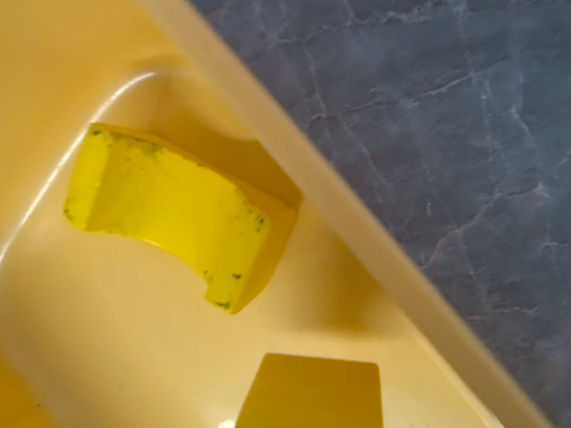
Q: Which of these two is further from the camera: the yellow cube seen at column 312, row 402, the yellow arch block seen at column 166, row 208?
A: The yellow arch block
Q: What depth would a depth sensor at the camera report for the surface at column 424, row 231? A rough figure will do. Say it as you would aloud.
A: Thirteen centimetres
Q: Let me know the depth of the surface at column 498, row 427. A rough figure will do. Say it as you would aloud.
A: Twelve centimetres
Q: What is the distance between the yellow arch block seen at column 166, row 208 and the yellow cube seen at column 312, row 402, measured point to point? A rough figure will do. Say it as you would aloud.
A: Six centimetres
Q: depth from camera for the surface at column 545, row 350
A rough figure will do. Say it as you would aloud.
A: Twelve centimetres
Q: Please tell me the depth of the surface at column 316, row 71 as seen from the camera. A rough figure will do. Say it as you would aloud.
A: Thirteen centimetres
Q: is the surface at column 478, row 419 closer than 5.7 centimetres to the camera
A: No
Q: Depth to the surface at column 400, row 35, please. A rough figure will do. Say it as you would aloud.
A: Twelve centimetres
